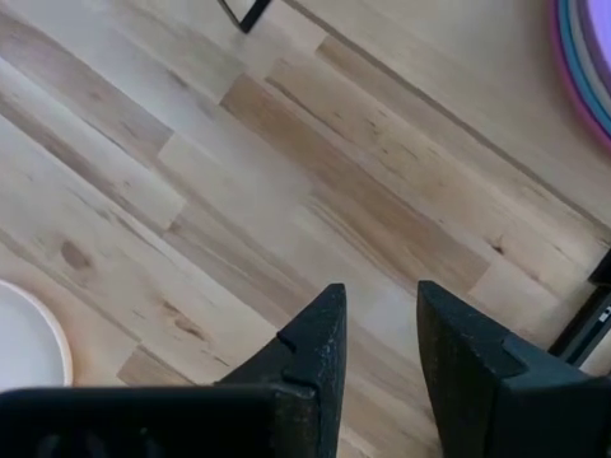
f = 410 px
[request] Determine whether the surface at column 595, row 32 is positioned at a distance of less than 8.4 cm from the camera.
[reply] No
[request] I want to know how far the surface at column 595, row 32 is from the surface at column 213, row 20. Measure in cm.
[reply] That's roughly 33.1 cm.
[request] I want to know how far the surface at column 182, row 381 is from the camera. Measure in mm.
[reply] I'd estimate 400 mm.
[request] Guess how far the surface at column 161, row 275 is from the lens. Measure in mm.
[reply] 402 mm from the camera.
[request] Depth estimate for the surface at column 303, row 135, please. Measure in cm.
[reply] Estimated at 38.2 cm.
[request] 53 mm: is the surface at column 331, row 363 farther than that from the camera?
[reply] Yes
